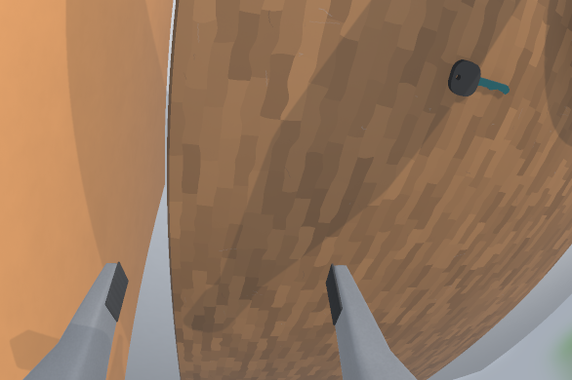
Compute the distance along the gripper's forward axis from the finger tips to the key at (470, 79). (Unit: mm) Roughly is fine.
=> Roughly 100mm
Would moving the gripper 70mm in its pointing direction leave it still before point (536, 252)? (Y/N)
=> Y
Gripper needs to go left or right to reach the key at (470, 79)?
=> Right
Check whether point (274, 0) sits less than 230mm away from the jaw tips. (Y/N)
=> Y
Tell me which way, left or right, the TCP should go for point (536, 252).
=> Right
